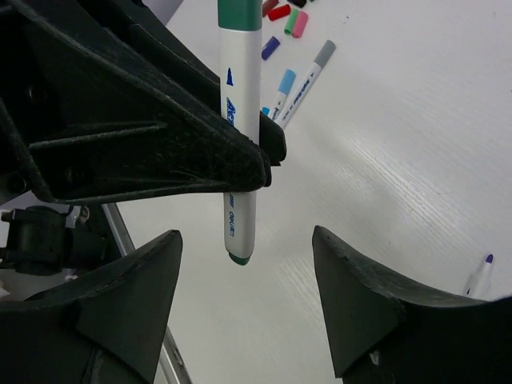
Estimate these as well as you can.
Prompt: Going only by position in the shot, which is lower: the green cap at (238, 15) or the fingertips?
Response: The fingertips

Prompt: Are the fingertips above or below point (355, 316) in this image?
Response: Above

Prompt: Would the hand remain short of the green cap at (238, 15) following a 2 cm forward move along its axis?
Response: Nope

